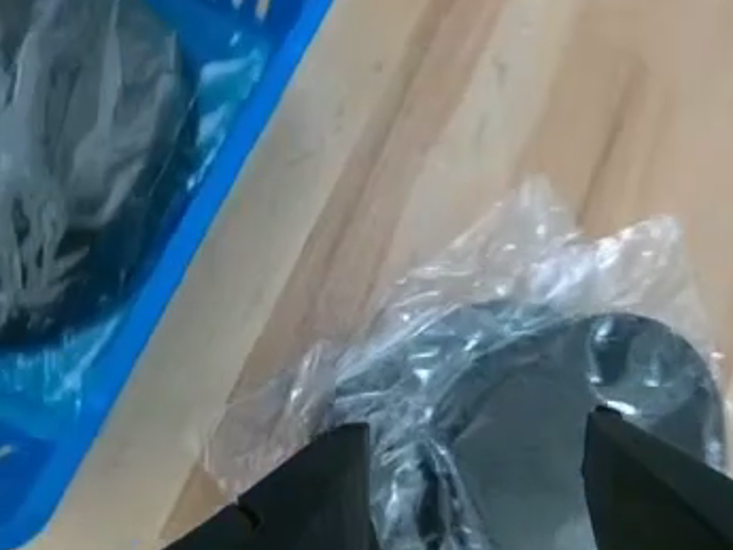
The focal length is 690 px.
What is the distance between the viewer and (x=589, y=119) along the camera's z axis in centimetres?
22.5

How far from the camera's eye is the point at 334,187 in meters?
0.199

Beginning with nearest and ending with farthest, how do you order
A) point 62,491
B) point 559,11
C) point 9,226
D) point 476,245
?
point 62,491 < point 9,226 < point 476,245 < point 559,11

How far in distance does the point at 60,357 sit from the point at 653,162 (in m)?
0.188

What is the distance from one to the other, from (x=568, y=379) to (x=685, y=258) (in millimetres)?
69

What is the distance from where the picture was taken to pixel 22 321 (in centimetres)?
16.3

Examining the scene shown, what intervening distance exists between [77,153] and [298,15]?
0.206ft

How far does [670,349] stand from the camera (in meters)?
0.200

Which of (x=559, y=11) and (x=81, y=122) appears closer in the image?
(x=81, y=122)

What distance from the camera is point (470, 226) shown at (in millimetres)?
206

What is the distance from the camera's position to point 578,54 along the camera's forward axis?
23.0 centimetres

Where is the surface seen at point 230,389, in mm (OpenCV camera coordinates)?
(-35, 30, 180)

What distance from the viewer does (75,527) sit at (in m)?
0.164

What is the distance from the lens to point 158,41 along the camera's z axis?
0.576ft

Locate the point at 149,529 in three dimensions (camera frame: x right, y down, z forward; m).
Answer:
(-0.053, 0.063, 0.168)

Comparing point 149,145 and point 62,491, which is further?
point 149,145

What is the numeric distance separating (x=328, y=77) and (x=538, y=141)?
0.225 feet

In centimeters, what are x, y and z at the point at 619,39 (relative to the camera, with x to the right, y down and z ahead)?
(8.7, -8.1, 23.5)

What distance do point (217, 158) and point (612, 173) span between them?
0.139 m

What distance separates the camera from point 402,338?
0.617 feet

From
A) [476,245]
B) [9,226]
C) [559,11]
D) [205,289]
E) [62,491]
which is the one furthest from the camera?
[559,11]

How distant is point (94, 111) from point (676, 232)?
0.176 meters

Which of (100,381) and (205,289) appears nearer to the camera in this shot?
(100,381)
